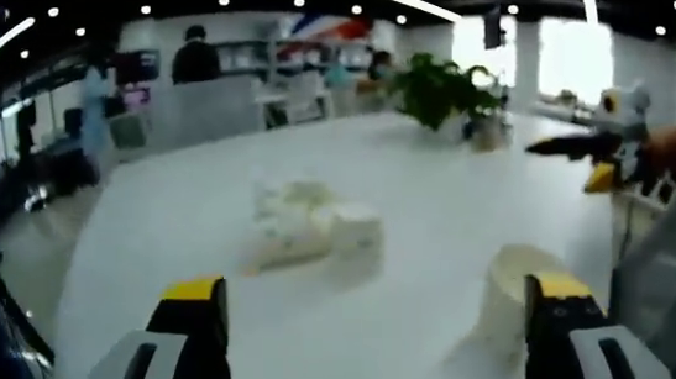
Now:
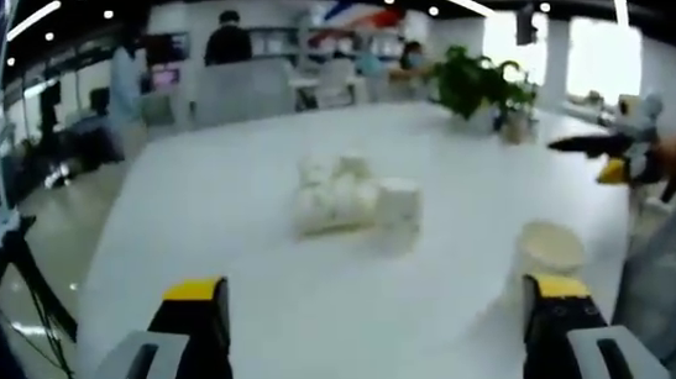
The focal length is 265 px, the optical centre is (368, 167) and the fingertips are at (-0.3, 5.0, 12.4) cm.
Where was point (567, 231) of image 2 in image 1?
[543, 254]
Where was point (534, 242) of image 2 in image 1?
[507, 270]
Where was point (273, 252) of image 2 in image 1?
[232, 285]
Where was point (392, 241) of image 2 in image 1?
[353, 269]
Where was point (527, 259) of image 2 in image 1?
[498, 291]
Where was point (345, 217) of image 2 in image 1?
[303, 246]
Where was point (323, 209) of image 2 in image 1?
[277, 239]
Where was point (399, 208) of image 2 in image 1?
[357, 237]
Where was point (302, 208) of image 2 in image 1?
[257, 238]
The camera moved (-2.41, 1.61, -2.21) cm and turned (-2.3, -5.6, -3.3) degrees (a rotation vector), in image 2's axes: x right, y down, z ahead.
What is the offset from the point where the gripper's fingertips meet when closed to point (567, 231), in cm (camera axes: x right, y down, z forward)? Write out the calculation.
Same point in image 1: (543, 254)
Lens distortion: too large to triangulate
Depth ≈ 20.3 cm
Right of the camera ≈ 19.9 cm
Down from the camera ≈ 6.4 cm
From the fingertips = (right, down, depth) - fingertips = (19.9, 6.4, 20.3) - (-0.3, 5.0, 12.4) = (20.2, 1.4, 7.9) cm
Is that point where the fingertips would close? no
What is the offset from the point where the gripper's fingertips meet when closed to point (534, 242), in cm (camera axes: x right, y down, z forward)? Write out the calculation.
Same point in image 1: (507, 270)
Lens distortion: too large to triangulate
Depth ≈ 20.0 cm
Right of the camera ≈ 15.2 cm
Down from the camera ≈ 6.9 cm
From the fingertips = (right, down, depth) - fingertips = (15.2, 6.9, 20.0) - (-0.3, 5.0, 12.4) = (15.5, 1.9, 7.6) cm
Is that point where the fingertips would close? no
